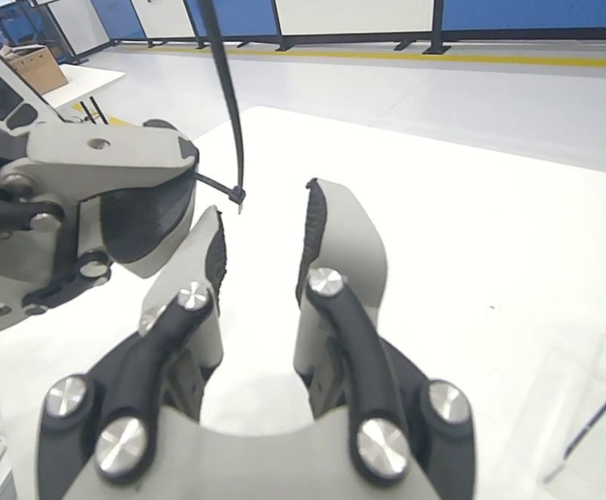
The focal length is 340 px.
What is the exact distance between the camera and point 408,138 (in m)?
0.470

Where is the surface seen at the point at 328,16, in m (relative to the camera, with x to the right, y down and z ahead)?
(0.182, -1.713, 2.254)

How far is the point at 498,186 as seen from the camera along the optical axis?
384 mm

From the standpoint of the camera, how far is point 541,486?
0.227 m

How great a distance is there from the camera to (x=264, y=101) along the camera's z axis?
2.091m

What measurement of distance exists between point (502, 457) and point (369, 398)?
9.05 inches

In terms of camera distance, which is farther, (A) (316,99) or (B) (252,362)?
(A) (316,99)

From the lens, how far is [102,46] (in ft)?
12.861

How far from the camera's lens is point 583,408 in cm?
24.8

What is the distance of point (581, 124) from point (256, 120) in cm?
144.7

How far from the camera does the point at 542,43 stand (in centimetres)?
178.1

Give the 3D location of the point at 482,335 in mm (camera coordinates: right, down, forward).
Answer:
(144, 66, 292)

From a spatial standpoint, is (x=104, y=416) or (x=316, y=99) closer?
(x=104, y=416)

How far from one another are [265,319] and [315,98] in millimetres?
1909

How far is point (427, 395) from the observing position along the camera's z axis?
0.073m

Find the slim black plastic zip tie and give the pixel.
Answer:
[212, 34]

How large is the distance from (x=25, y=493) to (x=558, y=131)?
1.790m

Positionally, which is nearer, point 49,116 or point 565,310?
point 49,116
